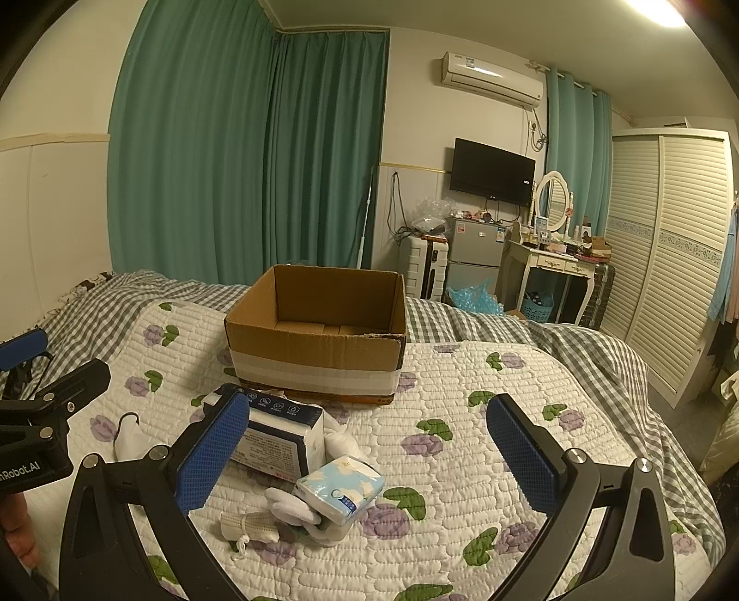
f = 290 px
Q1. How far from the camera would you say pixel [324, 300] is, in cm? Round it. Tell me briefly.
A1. 47 centimeters or so.

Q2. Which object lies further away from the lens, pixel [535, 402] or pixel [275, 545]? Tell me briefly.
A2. Pixel [535, 402] is farther.

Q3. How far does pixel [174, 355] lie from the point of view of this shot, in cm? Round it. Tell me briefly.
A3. The camera is 36 centimeters from pixel [174, 355].

